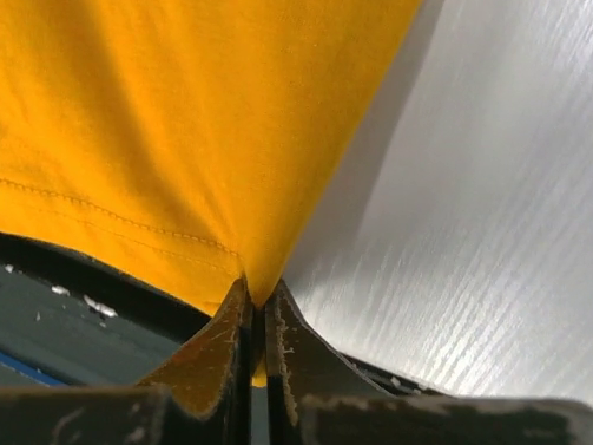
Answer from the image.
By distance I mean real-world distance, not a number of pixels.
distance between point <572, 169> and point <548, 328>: 0.044 meters
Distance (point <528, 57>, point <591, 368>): 0.081 meters
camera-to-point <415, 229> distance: 0.123 meters
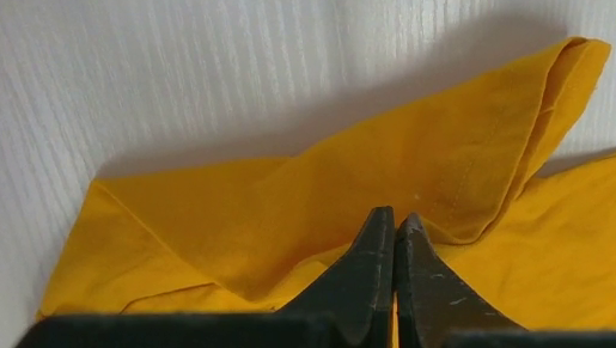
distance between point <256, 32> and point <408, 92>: 0.061 meters
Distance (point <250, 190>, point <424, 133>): 0.069 meters
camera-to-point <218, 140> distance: 0.193 meters
